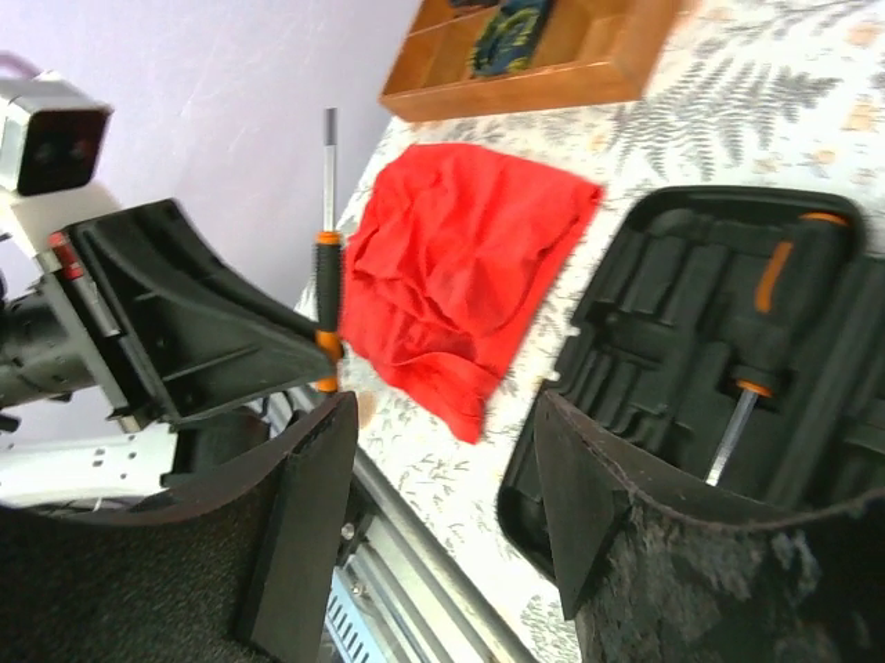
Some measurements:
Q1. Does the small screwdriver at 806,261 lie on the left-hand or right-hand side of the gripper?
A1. Should be right.

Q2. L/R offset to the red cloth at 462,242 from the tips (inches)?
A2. Roughly 0.5in to the right for the red cloth at 462,242.

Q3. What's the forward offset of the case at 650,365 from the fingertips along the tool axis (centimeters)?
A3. Around 11.6cm to go.

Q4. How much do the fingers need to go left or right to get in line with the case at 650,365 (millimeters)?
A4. Close to 123mm to the right.

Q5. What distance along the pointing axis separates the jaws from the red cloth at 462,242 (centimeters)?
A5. 29.5cm or so.

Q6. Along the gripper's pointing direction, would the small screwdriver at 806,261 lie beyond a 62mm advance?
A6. Yes.

